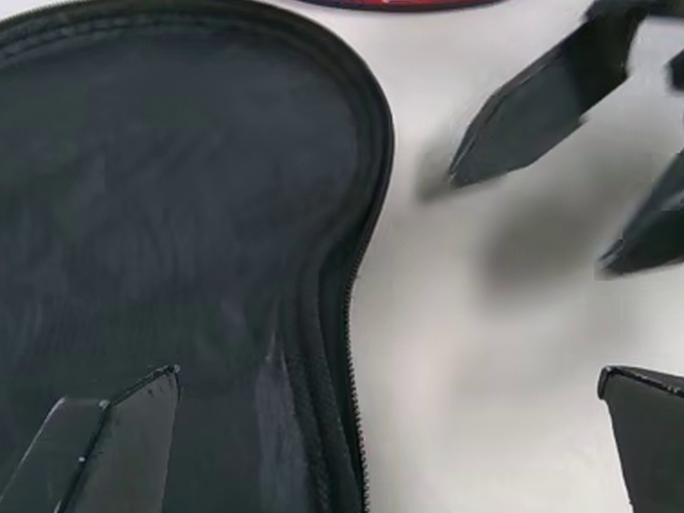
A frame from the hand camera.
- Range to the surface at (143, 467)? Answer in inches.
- 3.3 inches
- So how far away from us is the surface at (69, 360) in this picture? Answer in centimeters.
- 18.5 centimeters
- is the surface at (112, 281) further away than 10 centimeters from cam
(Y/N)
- Y
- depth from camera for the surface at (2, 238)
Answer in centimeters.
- 22.3 centimeters
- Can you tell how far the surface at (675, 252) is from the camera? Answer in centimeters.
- 16.5 centimeters
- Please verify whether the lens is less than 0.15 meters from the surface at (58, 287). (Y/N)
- N
